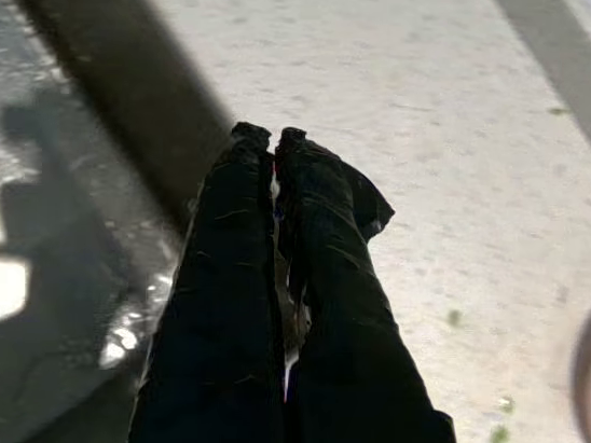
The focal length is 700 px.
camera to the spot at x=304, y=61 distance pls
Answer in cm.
Close to 35.6 cm.
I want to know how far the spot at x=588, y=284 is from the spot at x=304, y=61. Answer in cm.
Around 19.6 cm, point to point.
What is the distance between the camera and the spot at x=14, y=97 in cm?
Somewhere near 49.6 cm.
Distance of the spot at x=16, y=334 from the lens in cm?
49.0 cm.
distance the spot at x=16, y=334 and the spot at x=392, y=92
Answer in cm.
They're about 31.6 cm apart.
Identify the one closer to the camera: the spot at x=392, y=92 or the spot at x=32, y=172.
The spot at x=392, y=92 is nearer the lens.
